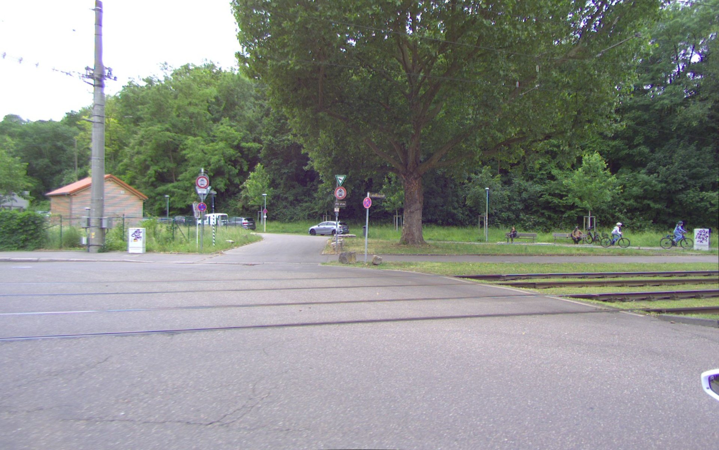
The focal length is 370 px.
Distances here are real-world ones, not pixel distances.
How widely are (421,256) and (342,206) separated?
30854 millimetres

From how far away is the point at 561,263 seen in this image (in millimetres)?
14705

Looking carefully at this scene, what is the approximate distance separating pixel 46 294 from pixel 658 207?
42138 mm

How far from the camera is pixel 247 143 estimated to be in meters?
50.1

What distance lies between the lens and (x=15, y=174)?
66.9 ft

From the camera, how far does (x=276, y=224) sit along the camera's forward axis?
139ft

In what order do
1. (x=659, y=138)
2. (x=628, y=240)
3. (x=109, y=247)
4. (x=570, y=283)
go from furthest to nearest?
(x=659, y=138), (x=628, y=240), (x=109, y=247), (x=570, y=283)

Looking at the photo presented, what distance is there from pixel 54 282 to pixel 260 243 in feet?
45.0

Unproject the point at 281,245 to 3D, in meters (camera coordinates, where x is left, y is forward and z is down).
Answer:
(4.40, 20.13, 0.96)

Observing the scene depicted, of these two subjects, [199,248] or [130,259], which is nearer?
[130,259]

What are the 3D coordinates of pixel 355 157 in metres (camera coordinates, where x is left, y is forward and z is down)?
(0.50, 26.56, -4.87)

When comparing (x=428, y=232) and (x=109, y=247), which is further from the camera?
(x=428, y=232)

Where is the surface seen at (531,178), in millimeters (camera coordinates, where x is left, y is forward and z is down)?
(-18048, 39326, -5065)

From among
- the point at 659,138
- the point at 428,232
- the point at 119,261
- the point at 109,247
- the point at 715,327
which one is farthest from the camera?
the point at 659,138

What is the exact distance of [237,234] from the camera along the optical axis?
78.0ft

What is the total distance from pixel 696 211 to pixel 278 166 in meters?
42.4

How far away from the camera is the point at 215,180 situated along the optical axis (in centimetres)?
4994

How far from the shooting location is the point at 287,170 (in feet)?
159

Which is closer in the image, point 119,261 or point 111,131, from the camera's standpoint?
point 119,261

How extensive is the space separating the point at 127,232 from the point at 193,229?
4074 millimetres

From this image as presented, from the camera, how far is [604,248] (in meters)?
19.4

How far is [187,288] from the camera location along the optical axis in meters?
7.76

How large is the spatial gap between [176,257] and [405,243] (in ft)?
38.3
